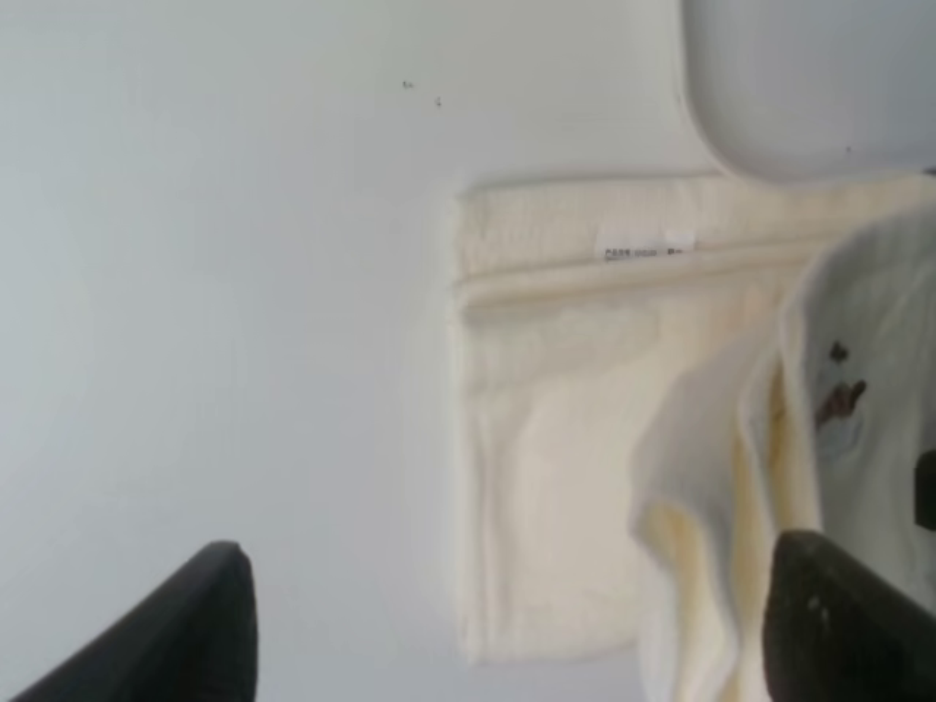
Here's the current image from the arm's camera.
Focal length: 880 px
Along the approach vector, what's the offset from the TCP to the towel seen at (571, 440), in centimeters? Return JSON. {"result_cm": 12.4}
Is the tool tip left of the towel seen at (571, 440)? Return JSON. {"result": true}
